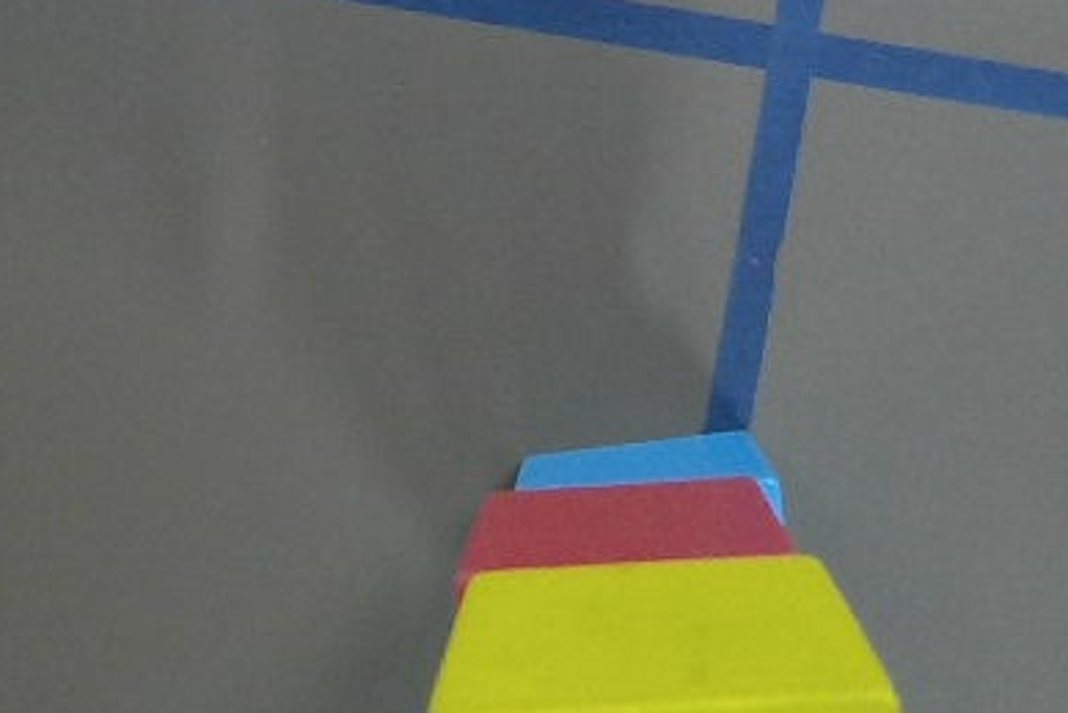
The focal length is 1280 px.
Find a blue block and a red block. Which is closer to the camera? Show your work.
Blue block: pixel (700, 455), depth ≈ 26.7 cm
Red block: pixel (741, 524), depth ≈ 19.9 cm
Comparison: 19.9 < 26.7
Closer: red block
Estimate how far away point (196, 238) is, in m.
0.28
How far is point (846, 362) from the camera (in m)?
0.28
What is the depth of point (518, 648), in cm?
15.8
